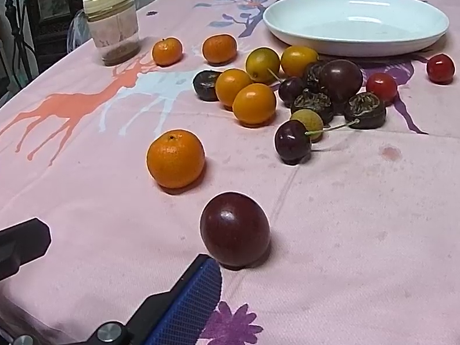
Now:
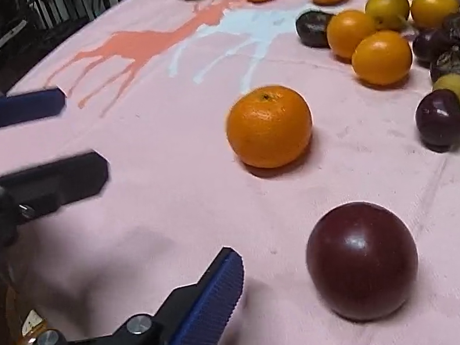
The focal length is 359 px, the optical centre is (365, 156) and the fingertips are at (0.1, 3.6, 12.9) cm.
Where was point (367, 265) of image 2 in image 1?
[235, 229]
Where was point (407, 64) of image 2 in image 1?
[272, 106]
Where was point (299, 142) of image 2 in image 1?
[196, 167]
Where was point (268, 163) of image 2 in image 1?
[175, 184]
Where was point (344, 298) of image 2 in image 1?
[223, 253]
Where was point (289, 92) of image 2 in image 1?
[187, 133]
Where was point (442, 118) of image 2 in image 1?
[291, 140]
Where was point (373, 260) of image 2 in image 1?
[238, 226]
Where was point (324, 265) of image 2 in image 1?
[209, 234]
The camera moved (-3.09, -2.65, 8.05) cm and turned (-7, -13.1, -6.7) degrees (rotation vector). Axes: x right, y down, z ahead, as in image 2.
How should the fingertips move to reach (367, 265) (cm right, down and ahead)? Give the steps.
Same point in image 1: (235, 229)
Lens distortion: large, but it has little effect on this depth
Without the rotation = (235, 229) rotated by (7, 13.1, 6.7) degrees = (319, 172)
Shift in y = 172 - 265 = -93 px
Pixels from centre = 172 - 156 = 16 px
Depth = (focal length · move down - pixels from centre · move ahead) / shift = (359 · (-2.65) - 16 · 8.05) / (-93) = (-951.35 - 128.8) / (-93) = -1080.15 / (-93) = 11.6 cm
Right of the camera = (x - centre x) · depth / focal length = (367 - 365) · 11.6 / 359 = 0.1 cm
Down from the camera = (y - centre y) · depth / focal length = (265 - 156) · 11.6 / 359 = 3.5 cm
Offset = (right, down, depth) - fingertips = (0.1, 3.5, 11.6) - (0.1, 3.6, 12.9) = (0.0, -0.1, -1.3) cm
Between the fingers? yes
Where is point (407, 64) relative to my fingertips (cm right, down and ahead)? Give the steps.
Same point in image 1: (272, 106)
Lens distortion: too large to triangulate
Depth by eye ≈ 22.2 cm
Right of the camera ≈ 2.7 cm
Down from the camera ≈ -5.8 cm
Offset = (right, down, depth) - fingertips = (2.7, -5.8, 22.2) - (0.1, 3.6, 12.9) = (2.6, -9.4, 9.3) cm
Between the fingers? no
